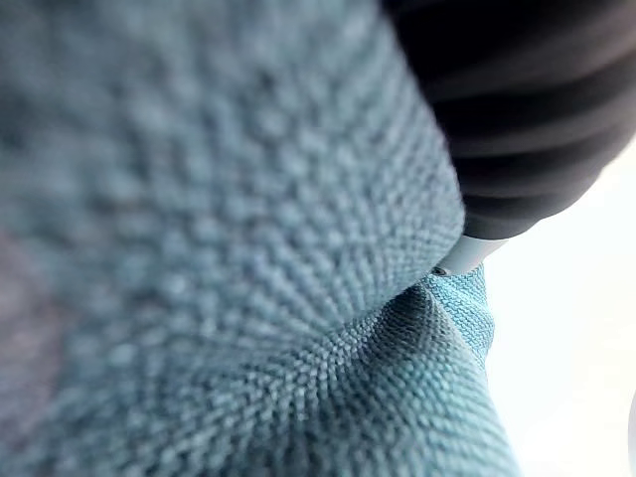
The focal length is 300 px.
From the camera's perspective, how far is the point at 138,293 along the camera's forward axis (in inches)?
1.87

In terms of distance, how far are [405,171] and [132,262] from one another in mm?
52

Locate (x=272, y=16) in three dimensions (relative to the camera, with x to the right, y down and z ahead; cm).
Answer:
(-0.8, -3.3, 4.3)

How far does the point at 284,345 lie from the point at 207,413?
0.74 inches

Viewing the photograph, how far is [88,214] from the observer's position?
0.144ft

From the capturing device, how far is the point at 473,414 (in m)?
0.071

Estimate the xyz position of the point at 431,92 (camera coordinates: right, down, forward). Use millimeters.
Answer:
(21, -31, 60)

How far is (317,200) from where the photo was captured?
0.053 metres

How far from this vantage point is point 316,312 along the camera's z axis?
6.5 cm

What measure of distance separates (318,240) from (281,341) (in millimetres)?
24

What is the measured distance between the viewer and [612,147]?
6.4 centimetres

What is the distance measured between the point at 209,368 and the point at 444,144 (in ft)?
0.214

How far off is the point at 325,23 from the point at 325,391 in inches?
2.73

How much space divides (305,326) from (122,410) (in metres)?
0.034

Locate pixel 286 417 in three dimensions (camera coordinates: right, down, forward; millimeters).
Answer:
(-8, 34, 61)

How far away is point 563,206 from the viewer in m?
0.081

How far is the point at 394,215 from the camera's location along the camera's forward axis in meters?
0.066

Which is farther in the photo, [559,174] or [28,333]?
[559,174]

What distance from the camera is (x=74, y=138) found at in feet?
0.137

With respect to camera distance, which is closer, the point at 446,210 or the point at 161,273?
the point at 161,273

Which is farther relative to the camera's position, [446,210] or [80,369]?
[446,210]
